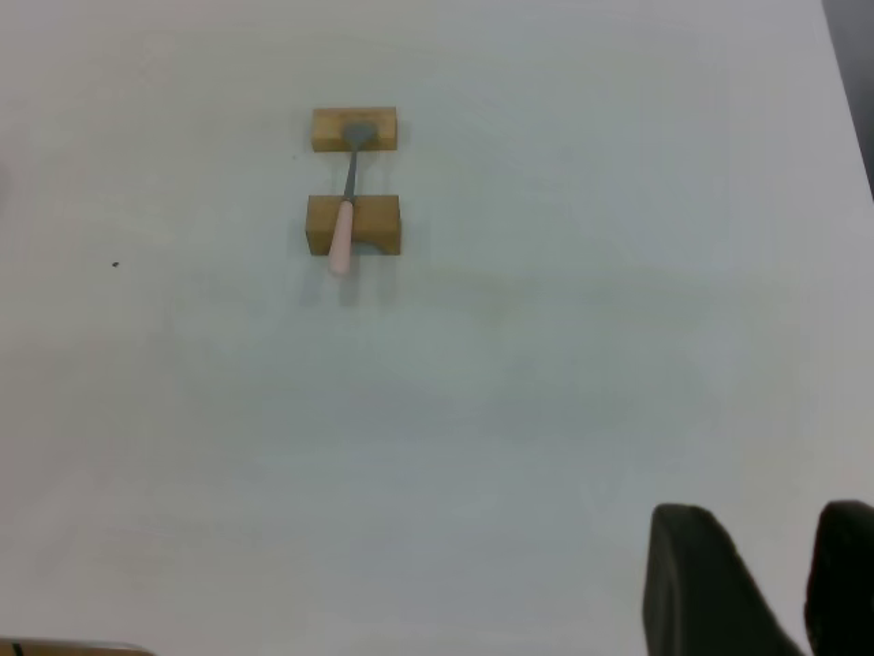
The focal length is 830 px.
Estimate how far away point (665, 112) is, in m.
0.608
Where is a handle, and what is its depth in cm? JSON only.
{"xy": [342, 245], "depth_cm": 52.6}
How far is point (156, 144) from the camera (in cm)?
60.2
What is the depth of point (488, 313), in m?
0.531
